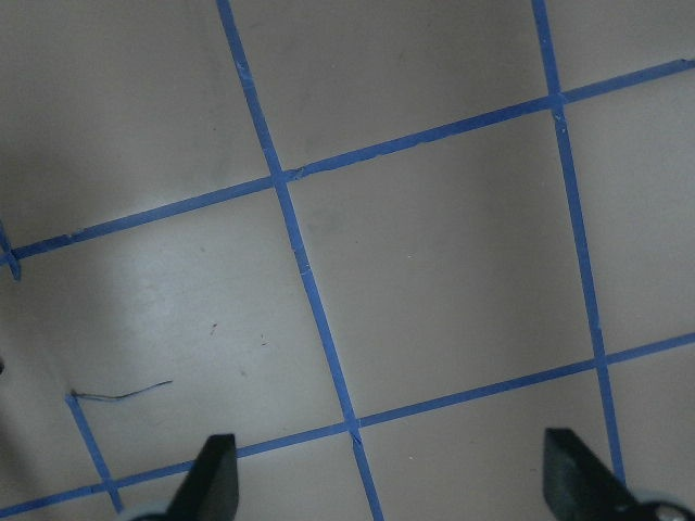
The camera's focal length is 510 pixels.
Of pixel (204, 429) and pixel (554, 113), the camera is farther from pixel (204, 429).
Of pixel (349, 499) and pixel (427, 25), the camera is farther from pixel (349, 499).
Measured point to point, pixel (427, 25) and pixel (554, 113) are 12.7cm apart.
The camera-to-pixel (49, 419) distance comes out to 48.0cm.
